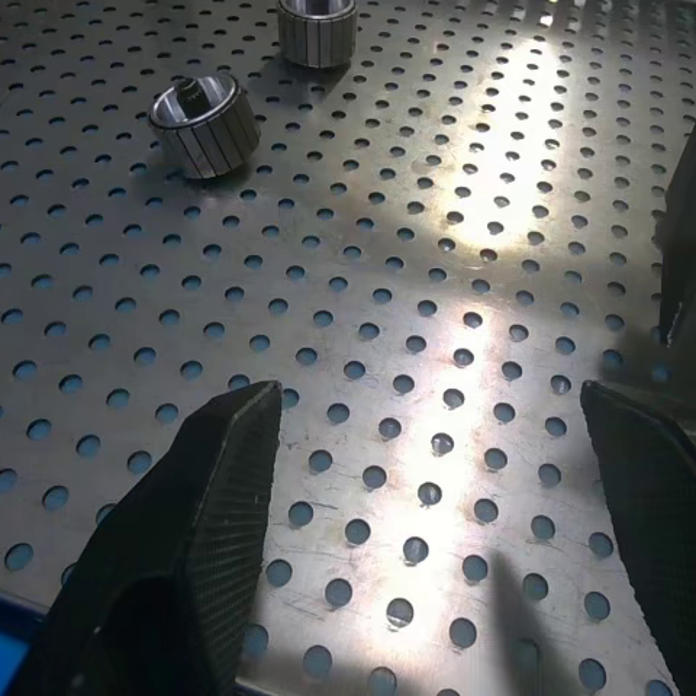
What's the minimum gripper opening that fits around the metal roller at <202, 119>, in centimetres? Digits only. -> 3.2
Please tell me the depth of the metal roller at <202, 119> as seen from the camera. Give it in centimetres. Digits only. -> 18.8
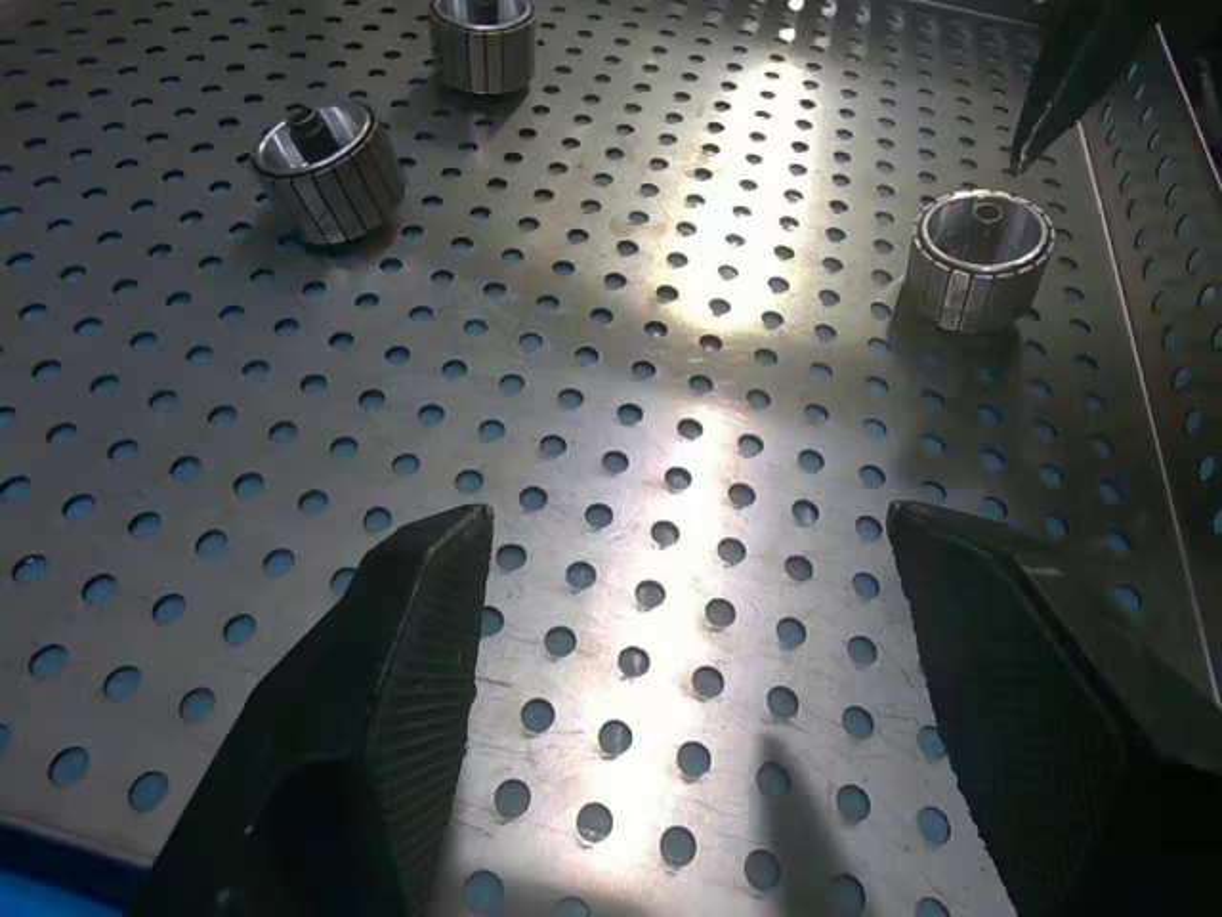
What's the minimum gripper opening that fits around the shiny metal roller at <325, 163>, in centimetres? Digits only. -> 3.3
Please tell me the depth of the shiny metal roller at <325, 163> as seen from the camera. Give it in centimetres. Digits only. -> 18.4
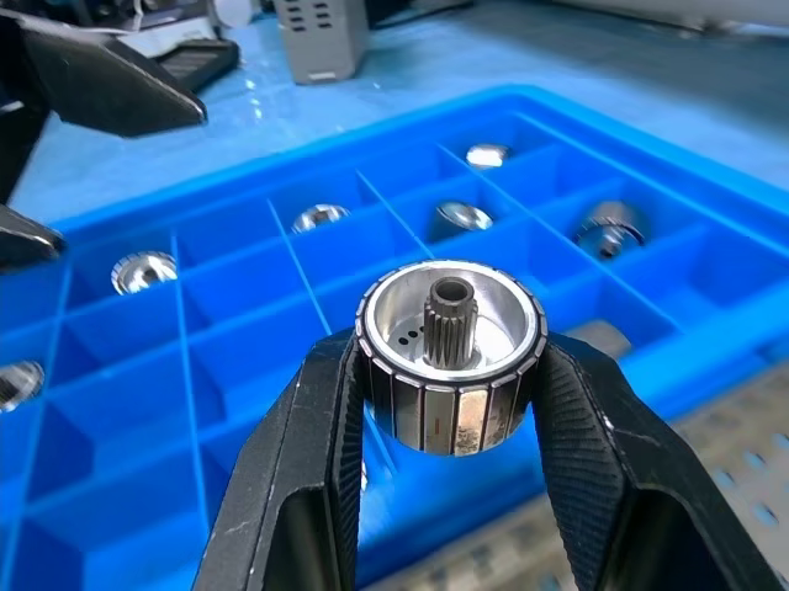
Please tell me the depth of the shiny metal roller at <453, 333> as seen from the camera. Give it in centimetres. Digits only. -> 8.3
